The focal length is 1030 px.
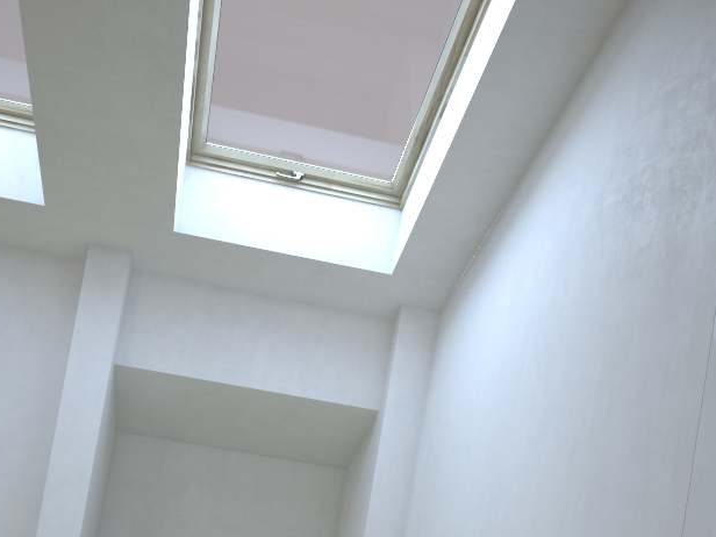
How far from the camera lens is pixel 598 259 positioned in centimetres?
326

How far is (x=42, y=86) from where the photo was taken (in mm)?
4165

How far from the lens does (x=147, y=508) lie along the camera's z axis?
5868 millimetres

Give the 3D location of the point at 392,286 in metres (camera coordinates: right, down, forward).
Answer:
(0.17, 0.09, 5.14)

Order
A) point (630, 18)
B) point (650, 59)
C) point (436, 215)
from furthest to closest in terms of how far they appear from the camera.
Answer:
point (436, 215)
point (630, 18)
point (650, 59)

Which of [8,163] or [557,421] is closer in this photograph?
[557,421]

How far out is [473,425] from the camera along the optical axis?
424 cm

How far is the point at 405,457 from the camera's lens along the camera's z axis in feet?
16.8

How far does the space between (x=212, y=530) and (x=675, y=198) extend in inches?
155

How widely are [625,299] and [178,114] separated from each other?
80.9 inches

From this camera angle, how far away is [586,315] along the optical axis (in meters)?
3.25

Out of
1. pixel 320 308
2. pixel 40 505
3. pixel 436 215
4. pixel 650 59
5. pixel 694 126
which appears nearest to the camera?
pixel 694 126

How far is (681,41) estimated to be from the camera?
3.00m

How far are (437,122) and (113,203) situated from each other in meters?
1.50

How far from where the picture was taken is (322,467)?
6062 mm

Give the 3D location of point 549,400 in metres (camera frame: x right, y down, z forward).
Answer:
(0.64, 0.44, 3.41)

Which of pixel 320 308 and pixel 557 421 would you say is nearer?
pixel 557 421

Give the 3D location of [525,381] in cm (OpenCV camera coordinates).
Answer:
(61, 41, 369)

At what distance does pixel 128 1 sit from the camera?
12.3 feet

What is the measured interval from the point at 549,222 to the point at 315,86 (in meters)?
1.30

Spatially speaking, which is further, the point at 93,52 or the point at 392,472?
the point at 392,472

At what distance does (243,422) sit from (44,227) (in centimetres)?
148

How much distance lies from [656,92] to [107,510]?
4053 mm
